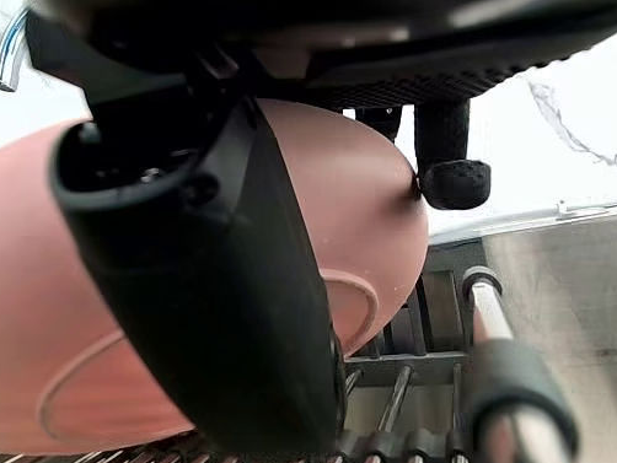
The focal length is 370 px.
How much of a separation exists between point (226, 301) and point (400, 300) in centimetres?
10.1

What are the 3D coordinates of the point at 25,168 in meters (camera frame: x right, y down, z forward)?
(-0.053, -0.012, 0.074)

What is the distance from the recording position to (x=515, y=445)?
0.07 metres

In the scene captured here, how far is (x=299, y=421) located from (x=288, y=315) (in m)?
0.03

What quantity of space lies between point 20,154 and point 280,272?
0.182 feet

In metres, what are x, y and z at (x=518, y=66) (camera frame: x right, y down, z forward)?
(0.036, -0.028, 0.060)

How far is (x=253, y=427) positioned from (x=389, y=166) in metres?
0.08

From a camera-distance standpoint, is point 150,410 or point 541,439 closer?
point 541,439

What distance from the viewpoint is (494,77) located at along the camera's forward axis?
0.219 ft

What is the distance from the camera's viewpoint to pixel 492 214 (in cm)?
33.1

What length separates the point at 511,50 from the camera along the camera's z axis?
0.05 meters

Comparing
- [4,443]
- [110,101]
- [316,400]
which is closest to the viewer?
[110,101]

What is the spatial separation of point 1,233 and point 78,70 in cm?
4.2

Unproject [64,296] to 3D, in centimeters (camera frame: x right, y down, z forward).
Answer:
(-5.1, 1.3, 8.3)

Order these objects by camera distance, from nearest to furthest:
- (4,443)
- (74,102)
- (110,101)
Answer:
(110,101) < (4,443) < (74,102)

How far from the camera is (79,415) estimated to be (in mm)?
103

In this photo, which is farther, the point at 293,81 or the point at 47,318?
the point at 47,318

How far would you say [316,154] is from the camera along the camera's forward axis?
0.10 m

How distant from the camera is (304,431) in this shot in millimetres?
77

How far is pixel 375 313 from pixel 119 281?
10.4cm

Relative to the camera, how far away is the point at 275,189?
0.06 meters

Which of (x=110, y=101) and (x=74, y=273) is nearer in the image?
(x=110, y=101)

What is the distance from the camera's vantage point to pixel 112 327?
0.09 m
